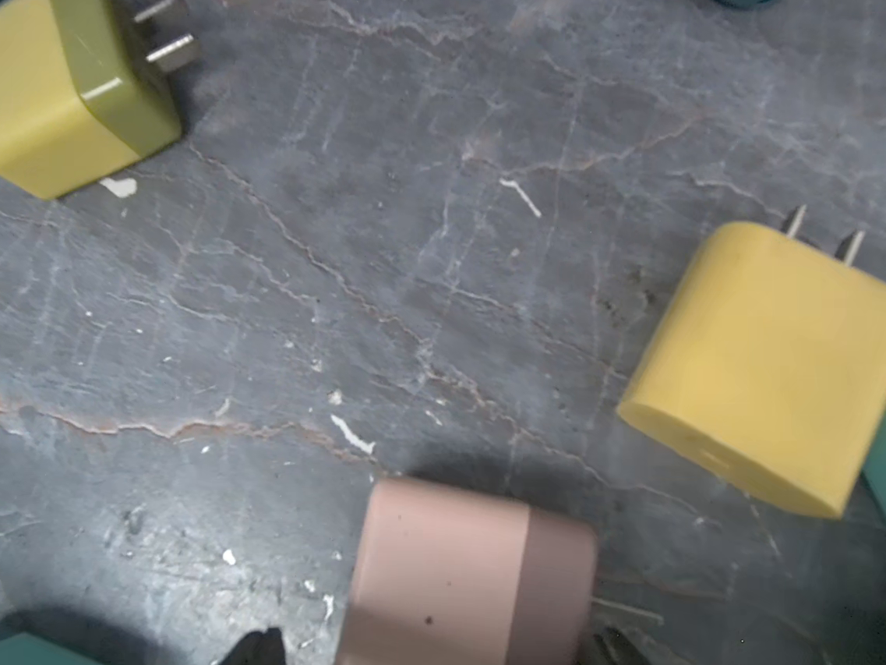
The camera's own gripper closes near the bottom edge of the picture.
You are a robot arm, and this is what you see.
Input: need to line up on the yellow plug at pixel 762,383, how much each way
I need it in cm. Digits only. Count right and down as positive.
Output: [+6.3, -3.9]
Input: Give the along-axis distance from the fingertip plane to the yellow plug at pixel 762,383. I need it in cm. Digits only.
Output: 2.6
